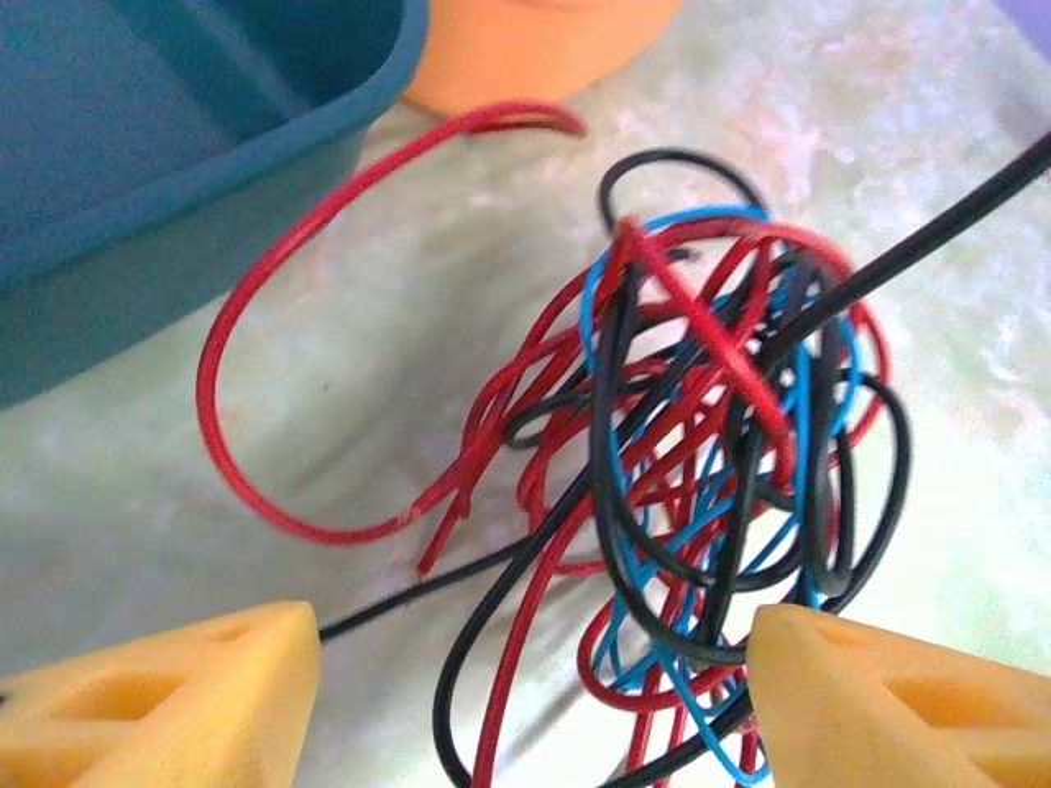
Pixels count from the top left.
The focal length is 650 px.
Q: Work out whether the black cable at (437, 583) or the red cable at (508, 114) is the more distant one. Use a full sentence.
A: Checking the black cable at (437, 583) against the red cable at (508, 114), the farther from the camera turns out to be the red cable.
